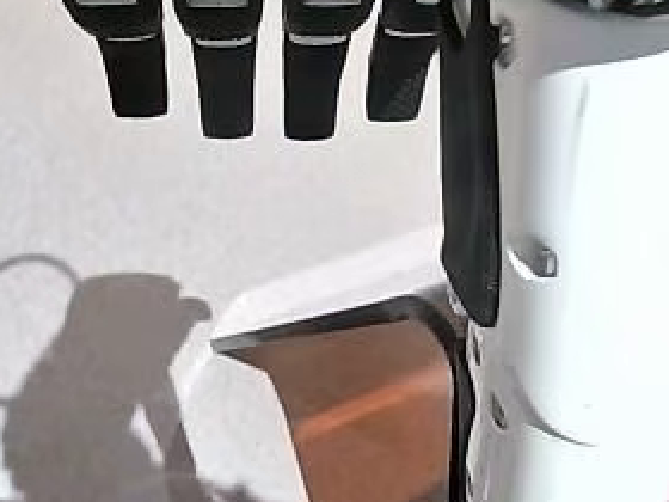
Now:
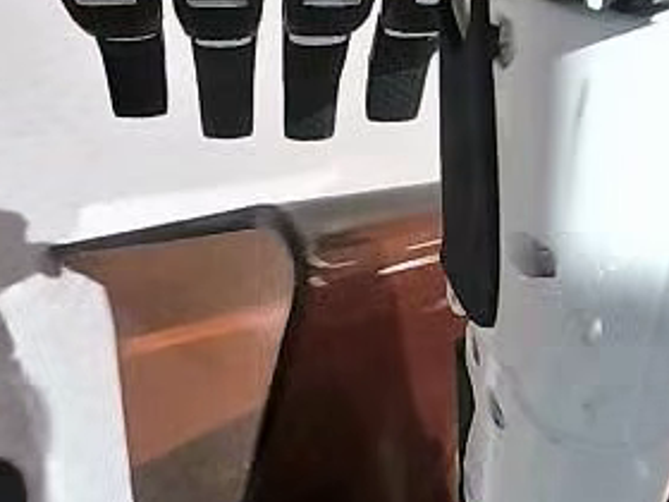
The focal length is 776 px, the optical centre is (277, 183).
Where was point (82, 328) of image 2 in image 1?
[254, 419]
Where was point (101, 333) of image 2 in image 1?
[273, 420]
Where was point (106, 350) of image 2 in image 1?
[280, 437]
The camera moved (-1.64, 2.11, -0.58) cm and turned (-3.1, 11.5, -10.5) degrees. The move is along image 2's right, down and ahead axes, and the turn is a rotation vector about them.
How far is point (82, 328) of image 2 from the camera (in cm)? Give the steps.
Match in image 1: (254, 419)
Lens distortion: small
Without the rotation = (254, 419) rotated by (3.1, -11.5, 10.5) degrees = (57, 358)
Shift in y = 358 - 328 = 30 px
Pixels from centre = 358 - 183 = 175 px
Depth = (focal length * move down - pixels from centre * move ahead) / shift = (776 * 2.11 - 175 * (-0.58)) / 30 = (1637.36 - (-101.5)) / 30 = 1738.86 / 30 = 58.0 cm
